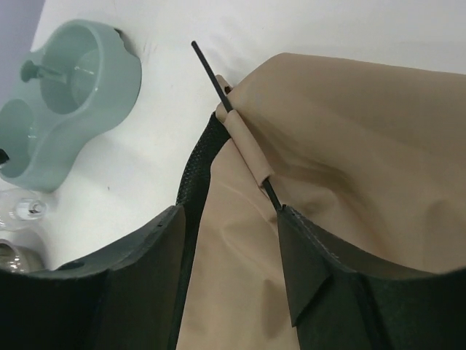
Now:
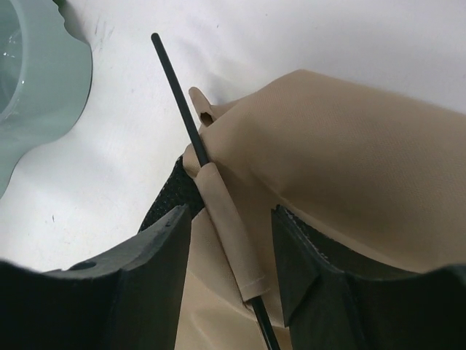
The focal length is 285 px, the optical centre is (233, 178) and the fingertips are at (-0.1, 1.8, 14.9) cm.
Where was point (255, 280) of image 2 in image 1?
[265, 167]
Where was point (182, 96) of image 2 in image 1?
[213, 75]
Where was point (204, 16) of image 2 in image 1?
[222, 33]
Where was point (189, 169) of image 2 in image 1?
[220, 117]
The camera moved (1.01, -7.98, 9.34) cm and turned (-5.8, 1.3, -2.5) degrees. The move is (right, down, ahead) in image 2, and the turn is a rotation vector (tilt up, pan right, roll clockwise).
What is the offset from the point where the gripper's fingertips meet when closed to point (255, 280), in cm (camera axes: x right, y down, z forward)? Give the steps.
In image 1: (265, 167)
Lens distortion: small
Without the rotation = (265, 167) rotated by (5.8, -1.3, 2.5) degrees = (260, 139)
Shift in y = 139 − 280 = -141 px
Pixels from centre = 139 − 178 = -39 px
Depth = (focal length × move down − pixels from centre × move ahead) ÷ shift = (285 × (-7.98) − (-39) × 9.34) ÷ (-141) = (-2274.3 − (-364.26)) ÷ (-141) = -1910.04 ÷ (-141) = 13.5 cm
Right of the camera = (x − centre x) × depth ÷ focal length = (255 − 233) × 13.5 ÷ 285 = 1.0 cm
Down from the camera = (y − centre y) × depth ÷ focal length = (280 − 178) × 13.5 ÷ 285 = 4.8 cm
From the fingertips = (right, down, depth) − fingertips = (1.0, 4.8, 13.5) − (-0.1, 1.8, 14.9) = (1.1, 3.0, -1.4) cm
Would closing now pinch that exact spot? maybe
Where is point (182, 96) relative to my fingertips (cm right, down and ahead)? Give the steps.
In image 1: (213, 75)
Lens distortion: small
Without the rotation = (213, 75) rotated by (5.8, -1.3, 2.5) degrees = (211, 40)
Shift in y = 40 − 96 = -56 px
Pixels from centre = 40 − 178 = -138 px
Depth = (focal length × move down − pixels from centre × move ahead) ÷ shift = (285 × (-7.98) − (-138) × 9.34) ÷ (-56) = (-2274.3 − (-1288.92)) ÷ (-56) = -985.38 ÷ (-56) = 17.6 cm
Right of the camera = (x − centre x) × depth ÷ focal length = (182 − 233) × 17.6 ÷ 285 = -3.1 cm
Down from the camera = (y − centre y) × depth ÷ focal length = (96 − 178) × 17.6 ÷ 285 = -5.1 cm
From the fingertips = (right, down, depth) − fingertips = (-3.1, -5.1, 17.6) − (-0.1, 1.8, 14.9) = (-3.0, -6.9, 2.7) cm
Would closing now pinch that exact spot? no
